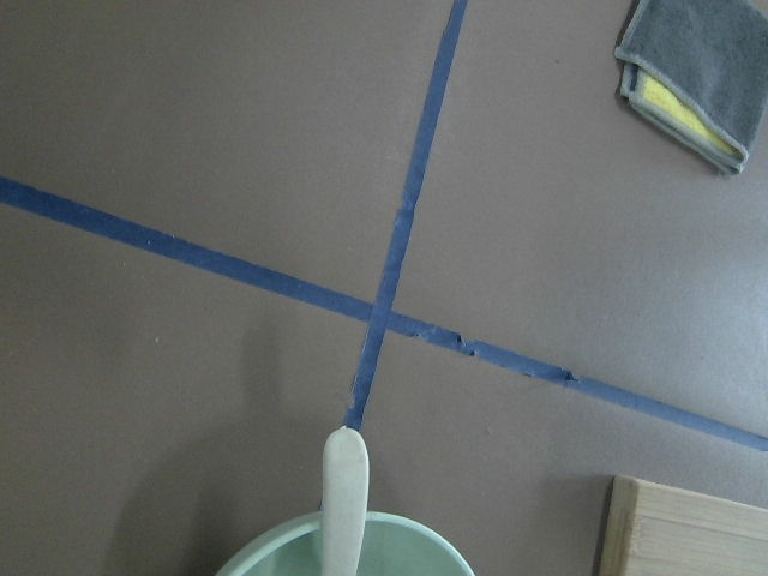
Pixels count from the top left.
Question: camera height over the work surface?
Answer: 0.263 metres.

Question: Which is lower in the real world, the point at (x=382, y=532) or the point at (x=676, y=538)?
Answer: The point at (x=676, y=538).

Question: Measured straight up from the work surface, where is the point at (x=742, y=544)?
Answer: 0.016 metres.

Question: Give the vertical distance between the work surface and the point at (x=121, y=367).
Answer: 0.000 metres.

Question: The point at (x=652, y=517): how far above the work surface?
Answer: 0.016 metres.

